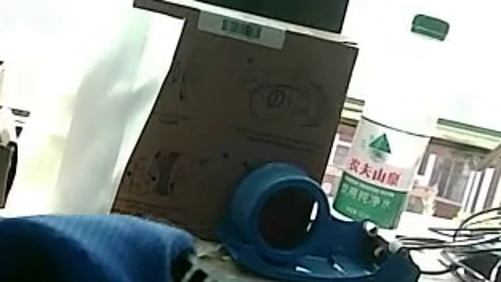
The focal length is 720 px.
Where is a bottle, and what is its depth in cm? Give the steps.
Pixel: (397, 122)
Edges: (364, 111), (434, 129)
Apparent size = sqrt((434 - 364)^2 + (129 - 111)^2) = 72 px
True size ≈ 5.8 cm
Depth = focal length * true size / apparent size = 720 * 5.8 / 72 = 58.0 cm
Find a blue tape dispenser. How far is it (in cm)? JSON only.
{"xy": [325, 250], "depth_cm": 54.5}
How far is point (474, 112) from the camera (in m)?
1.259
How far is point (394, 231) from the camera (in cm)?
60.7
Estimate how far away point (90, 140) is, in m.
0.533
